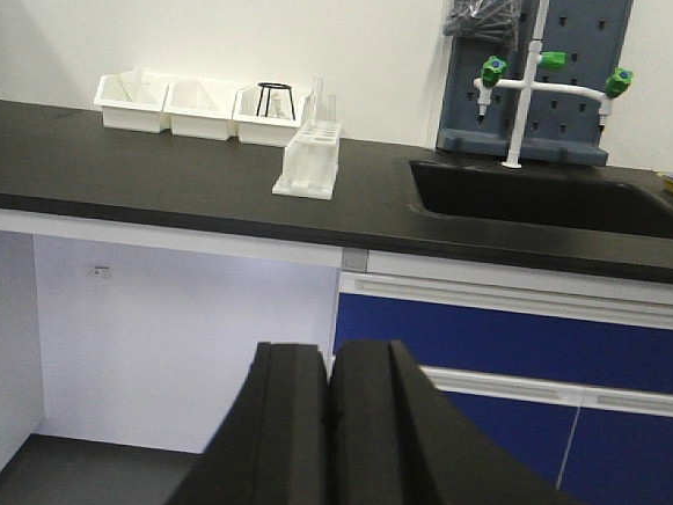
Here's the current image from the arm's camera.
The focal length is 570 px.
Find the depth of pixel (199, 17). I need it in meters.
Approximately 1.42 m.

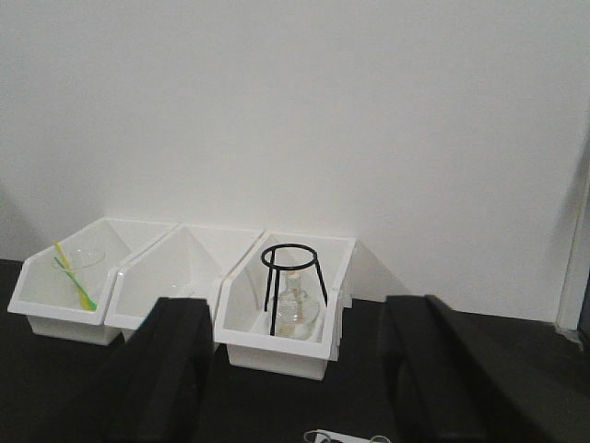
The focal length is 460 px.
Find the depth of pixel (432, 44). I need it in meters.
Approximately 0.63 m.

